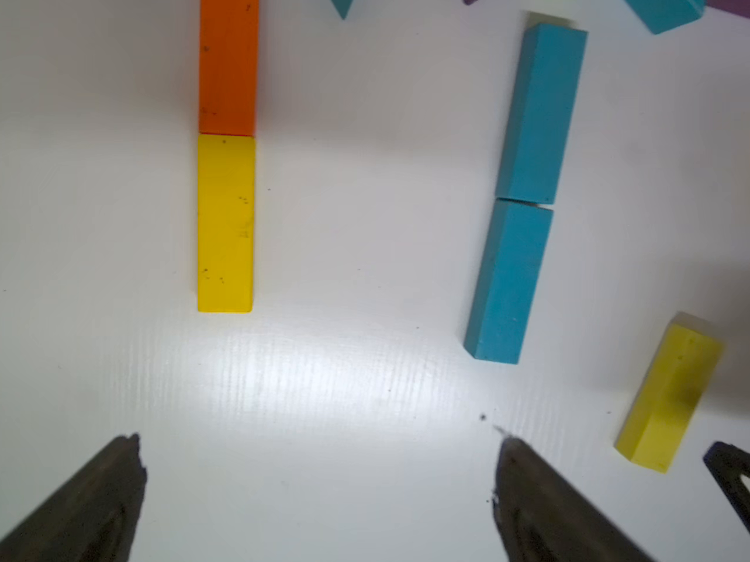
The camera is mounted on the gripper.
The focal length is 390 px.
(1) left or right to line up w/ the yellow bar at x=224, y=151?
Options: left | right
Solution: left
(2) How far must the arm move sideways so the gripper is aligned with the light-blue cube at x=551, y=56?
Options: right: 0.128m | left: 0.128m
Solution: right: 0.128m
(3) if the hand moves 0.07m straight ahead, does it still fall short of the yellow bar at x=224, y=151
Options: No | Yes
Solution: Yes
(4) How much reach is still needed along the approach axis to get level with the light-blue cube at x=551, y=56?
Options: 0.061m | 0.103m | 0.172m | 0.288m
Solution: 0.172m
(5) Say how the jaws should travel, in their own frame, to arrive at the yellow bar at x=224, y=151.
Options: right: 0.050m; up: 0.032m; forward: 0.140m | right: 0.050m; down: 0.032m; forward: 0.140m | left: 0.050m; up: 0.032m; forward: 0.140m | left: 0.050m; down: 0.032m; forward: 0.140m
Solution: left: 0.050m; up: 0.032m; forward: 0.140m
